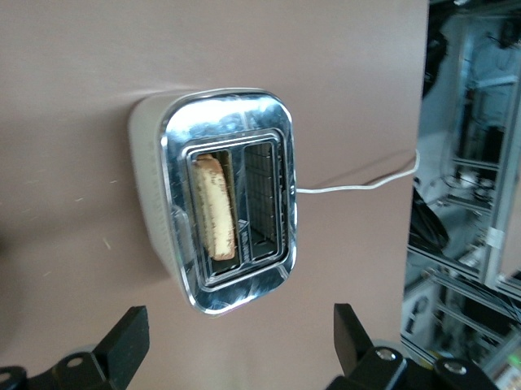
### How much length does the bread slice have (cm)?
~10.6 cm

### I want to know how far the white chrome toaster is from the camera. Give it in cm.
~32.0 cm

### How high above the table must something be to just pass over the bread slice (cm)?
~20.6 cm

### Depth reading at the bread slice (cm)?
~30.3 cm

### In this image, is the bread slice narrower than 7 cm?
yes

